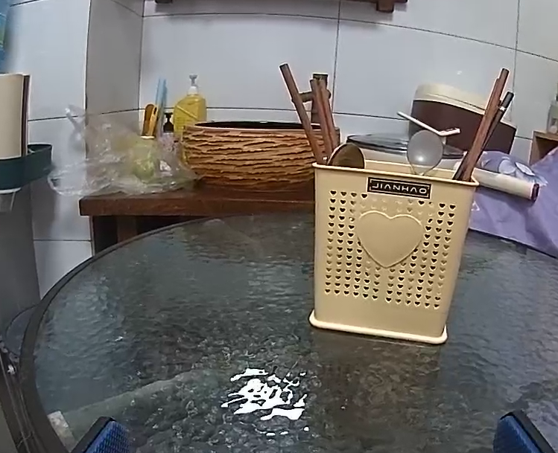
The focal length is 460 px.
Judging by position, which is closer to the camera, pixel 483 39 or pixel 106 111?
pixel 106 111

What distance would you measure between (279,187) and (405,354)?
67.3 centimetres

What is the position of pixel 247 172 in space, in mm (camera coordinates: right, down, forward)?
(-69, -118, 995)

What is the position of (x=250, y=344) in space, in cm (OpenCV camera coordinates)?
(-2.6, 10.6, 40.4)

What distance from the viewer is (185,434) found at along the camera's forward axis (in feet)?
0.923

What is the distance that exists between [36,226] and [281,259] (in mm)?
747

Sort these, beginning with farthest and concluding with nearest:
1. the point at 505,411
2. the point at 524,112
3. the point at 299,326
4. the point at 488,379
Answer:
the point at 524,112 > the point at 299,326 > the point at 488,379 > the point at 505,411

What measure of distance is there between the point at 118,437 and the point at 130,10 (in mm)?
1319

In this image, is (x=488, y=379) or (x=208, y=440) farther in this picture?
(x=488, y=379)

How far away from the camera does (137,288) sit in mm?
512

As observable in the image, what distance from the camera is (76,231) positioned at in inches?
41.00

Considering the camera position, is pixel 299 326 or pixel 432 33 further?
pixel 432 33

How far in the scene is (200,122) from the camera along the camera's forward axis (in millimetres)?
1323

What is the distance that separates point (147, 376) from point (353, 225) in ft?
0.710

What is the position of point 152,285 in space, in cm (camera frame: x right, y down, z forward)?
(-15.0, 6.7, 52.3)

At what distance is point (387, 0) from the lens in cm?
122.9

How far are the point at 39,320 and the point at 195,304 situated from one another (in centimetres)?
17.1

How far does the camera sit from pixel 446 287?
1.273 feet

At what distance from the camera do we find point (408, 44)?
130.9 centimetres

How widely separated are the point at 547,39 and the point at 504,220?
0.848 metres

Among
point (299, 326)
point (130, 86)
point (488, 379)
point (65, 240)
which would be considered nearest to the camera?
point (488, 379)

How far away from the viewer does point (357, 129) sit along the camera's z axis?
1.383 m

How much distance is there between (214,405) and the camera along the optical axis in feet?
1.034
